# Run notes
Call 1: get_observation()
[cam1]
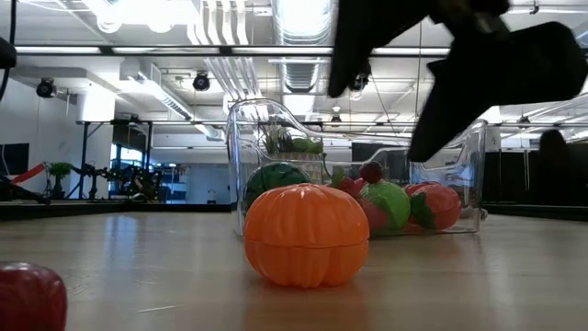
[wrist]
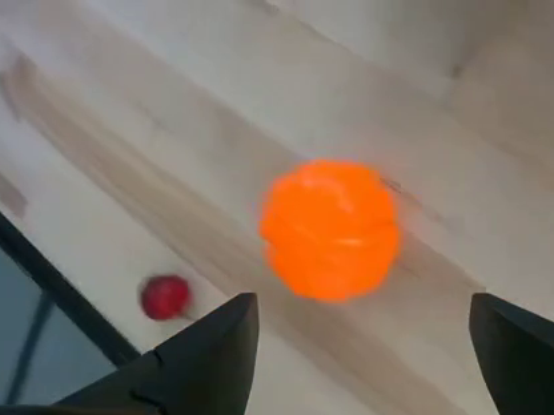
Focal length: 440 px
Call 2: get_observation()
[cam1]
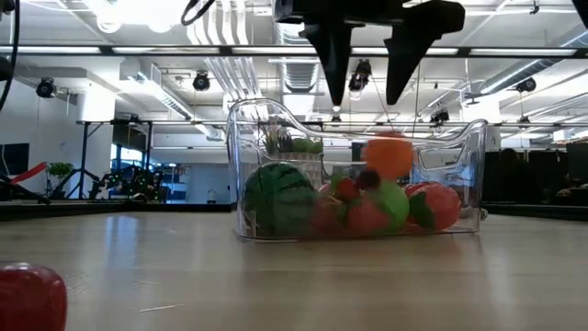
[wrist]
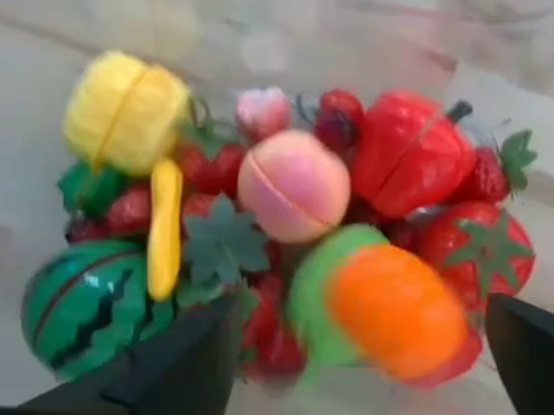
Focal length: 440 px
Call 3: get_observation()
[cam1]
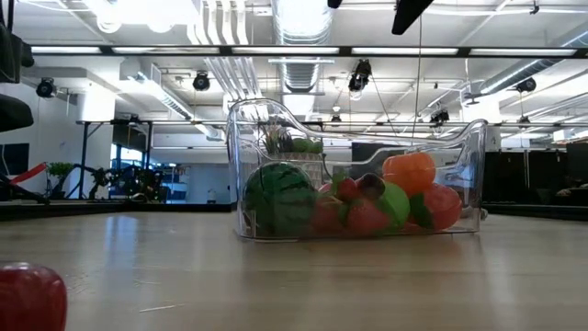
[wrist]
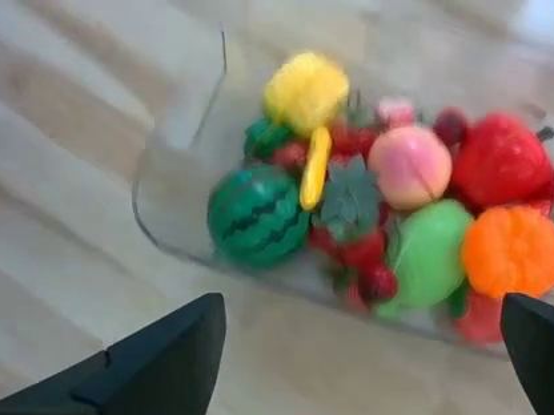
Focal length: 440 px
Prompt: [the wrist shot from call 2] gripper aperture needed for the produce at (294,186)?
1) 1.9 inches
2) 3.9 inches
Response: 1

